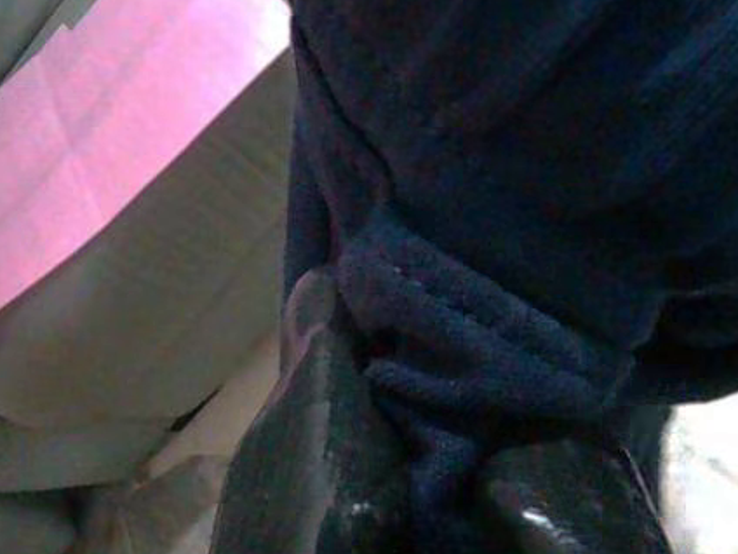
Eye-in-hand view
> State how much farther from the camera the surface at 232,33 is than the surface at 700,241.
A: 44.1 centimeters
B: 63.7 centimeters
B
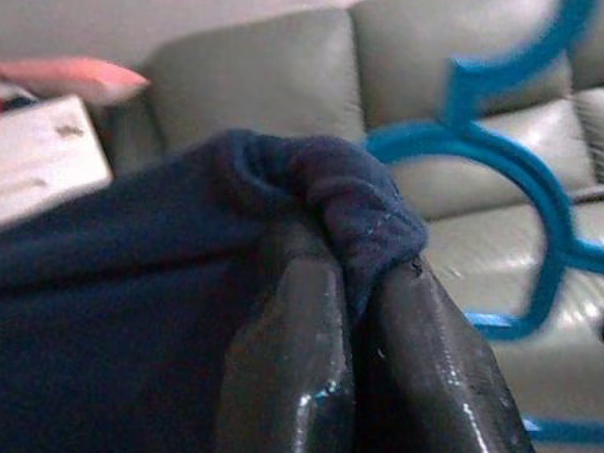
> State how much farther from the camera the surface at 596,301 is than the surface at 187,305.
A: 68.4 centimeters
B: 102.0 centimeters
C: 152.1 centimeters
A
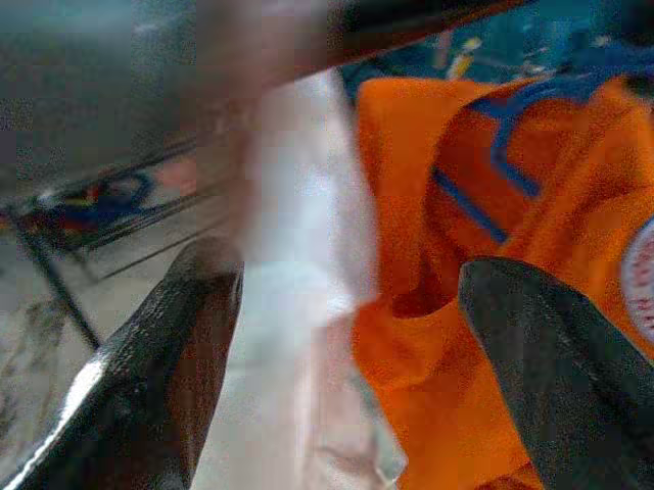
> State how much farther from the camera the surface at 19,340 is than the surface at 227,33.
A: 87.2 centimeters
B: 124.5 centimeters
A
